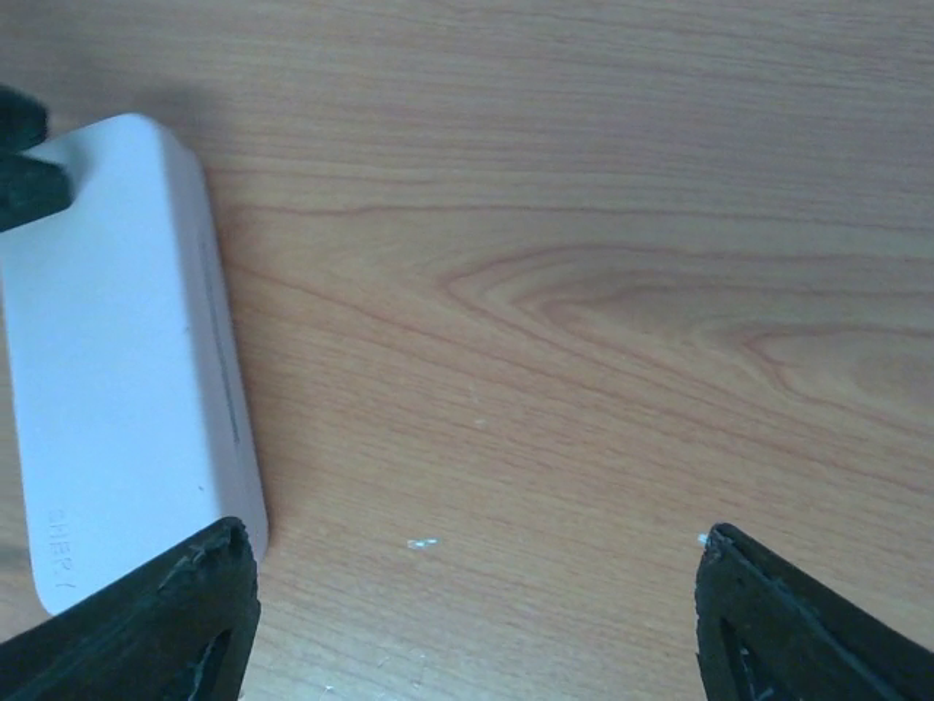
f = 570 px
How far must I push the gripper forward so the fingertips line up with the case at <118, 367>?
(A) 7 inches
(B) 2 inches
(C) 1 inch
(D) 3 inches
(D)

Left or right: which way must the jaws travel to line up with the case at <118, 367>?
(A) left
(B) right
(A)

